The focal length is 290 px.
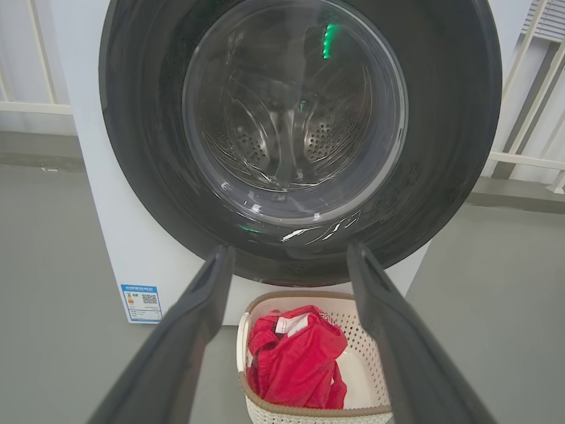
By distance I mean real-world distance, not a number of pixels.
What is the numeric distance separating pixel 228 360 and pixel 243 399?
0.275 ft

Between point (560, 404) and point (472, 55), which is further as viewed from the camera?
point (560, 404)

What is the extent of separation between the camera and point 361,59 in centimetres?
39.6

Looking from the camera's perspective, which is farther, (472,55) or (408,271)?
(408,271)

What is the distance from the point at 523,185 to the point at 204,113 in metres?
1.726

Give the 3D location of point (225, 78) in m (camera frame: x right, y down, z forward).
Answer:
(-0.080, -0.187, 0.410)

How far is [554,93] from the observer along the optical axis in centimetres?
124.3

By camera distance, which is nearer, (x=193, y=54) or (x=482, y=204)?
(x=193, y=54)

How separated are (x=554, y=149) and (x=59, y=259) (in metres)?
2.075

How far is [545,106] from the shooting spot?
1.274m

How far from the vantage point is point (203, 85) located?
15.80 inches

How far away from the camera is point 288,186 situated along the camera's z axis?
0.493 m

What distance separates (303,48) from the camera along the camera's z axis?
392mm

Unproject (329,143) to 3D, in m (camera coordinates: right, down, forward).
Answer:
(0.076, -0.110, 0.466)

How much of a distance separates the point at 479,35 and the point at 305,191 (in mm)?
305

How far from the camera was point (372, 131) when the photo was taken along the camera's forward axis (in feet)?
1.457

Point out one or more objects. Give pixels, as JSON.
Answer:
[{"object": "steel drum", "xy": [291, 130]}]

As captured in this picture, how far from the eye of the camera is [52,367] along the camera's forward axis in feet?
1.625
